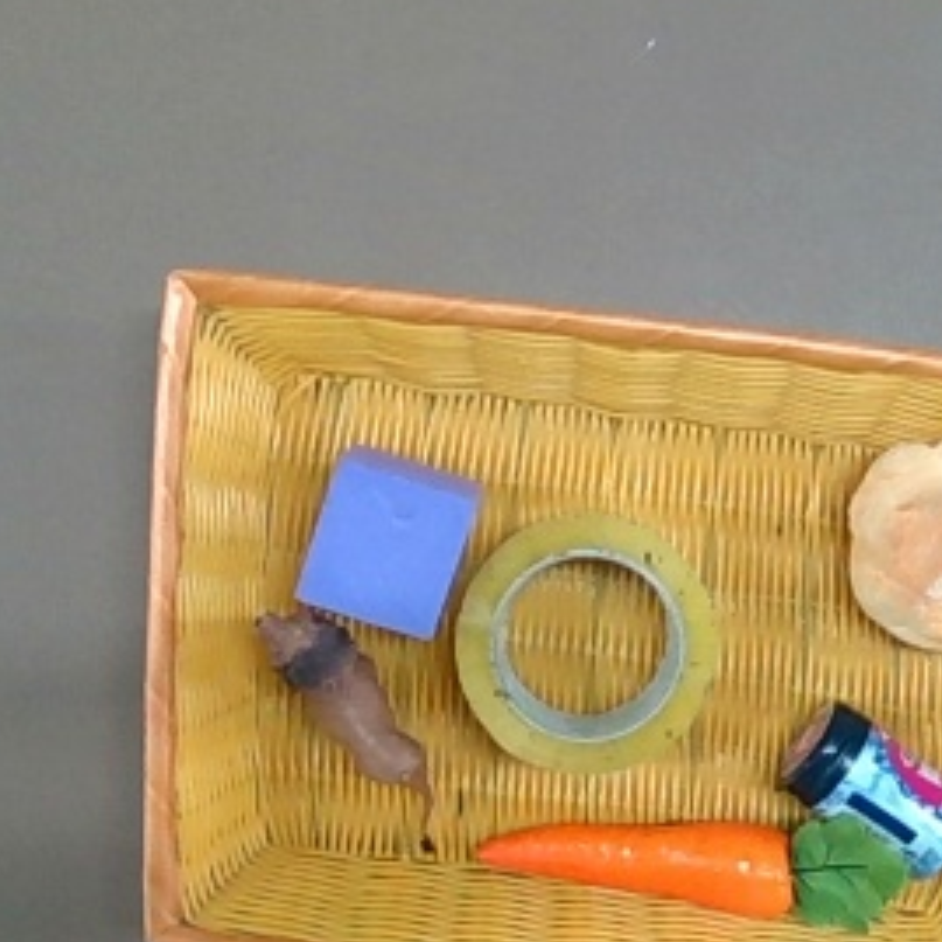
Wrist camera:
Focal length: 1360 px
If you set the yellow basket at pixel column 730, row 442 next to the tape on a table, which would be smaller?
tape

The tape at pixel column 544, row 733 needs to end up where the yellow basket at pixel column 730, row 442 is; how far left/right, up/down and forward/back should it go by the camera's axes? Give it in millimeters. Use signs: + is left and down and forward.
[-83, -130, +14]

